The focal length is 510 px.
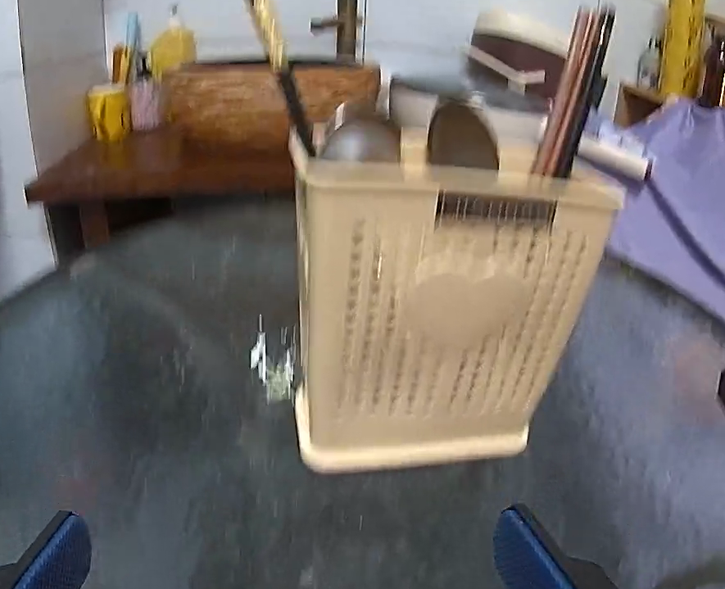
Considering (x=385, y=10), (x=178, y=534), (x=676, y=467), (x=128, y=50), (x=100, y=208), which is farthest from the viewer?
(x=385, y=10)

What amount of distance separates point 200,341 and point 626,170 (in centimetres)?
70.4

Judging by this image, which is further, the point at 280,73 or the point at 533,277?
the point at 533,277

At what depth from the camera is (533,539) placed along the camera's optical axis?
89mm

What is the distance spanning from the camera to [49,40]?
69.5 cm

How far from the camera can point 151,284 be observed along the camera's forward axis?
405 mm

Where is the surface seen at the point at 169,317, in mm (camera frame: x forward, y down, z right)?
(364, 15, -147)

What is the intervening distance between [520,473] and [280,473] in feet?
0.442

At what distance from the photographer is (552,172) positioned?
243 mm

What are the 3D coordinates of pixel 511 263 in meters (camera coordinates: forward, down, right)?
(0.205, -0.014, 0.063)

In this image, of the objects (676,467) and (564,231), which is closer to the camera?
(564,231)

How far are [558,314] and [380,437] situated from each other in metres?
0.109

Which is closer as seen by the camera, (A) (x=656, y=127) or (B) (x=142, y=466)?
(B) (x=142, y=466)

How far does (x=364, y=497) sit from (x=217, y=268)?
0.884 feet

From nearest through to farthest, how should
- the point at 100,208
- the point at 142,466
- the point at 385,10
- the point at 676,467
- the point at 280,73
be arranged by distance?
the point at 280,73 → the point at 142,466 → the point at 676,467 → the point at 100,208 → the point at 385,10

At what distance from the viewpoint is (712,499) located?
0.250 m

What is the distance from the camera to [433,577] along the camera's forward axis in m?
0.201

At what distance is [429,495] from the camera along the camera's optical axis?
0.802 feet

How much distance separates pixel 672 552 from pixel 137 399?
0.334 m

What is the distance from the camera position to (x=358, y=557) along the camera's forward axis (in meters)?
0.208

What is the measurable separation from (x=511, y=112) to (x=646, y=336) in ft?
1.476

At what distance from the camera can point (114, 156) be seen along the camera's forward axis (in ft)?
2.564

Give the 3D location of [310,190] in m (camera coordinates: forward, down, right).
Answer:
(0.175, -0.037, -0.018)
